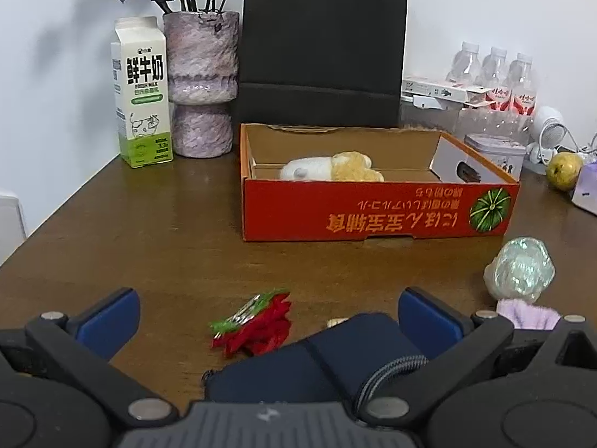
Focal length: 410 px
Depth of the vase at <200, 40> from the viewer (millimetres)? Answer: 585
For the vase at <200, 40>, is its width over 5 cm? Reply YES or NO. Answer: YES
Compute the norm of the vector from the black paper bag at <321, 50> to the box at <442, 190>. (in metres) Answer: 0.303
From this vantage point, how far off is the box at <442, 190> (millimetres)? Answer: 412
